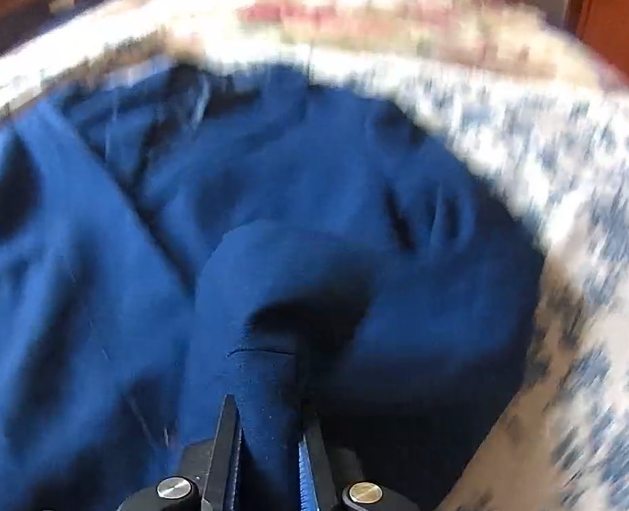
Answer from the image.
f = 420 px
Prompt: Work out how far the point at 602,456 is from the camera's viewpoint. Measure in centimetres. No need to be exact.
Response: about 17 cm

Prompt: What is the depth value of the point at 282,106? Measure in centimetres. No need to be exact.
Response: about 41 cm

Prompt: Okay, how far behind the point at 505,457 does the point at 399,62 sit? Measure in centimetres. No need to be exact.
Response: about 37 cm

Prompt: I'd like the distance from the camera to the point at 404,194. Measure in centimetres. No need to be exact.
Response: about 27 cm

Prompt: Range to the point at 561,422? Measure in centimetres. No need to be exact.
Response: about 19 cm

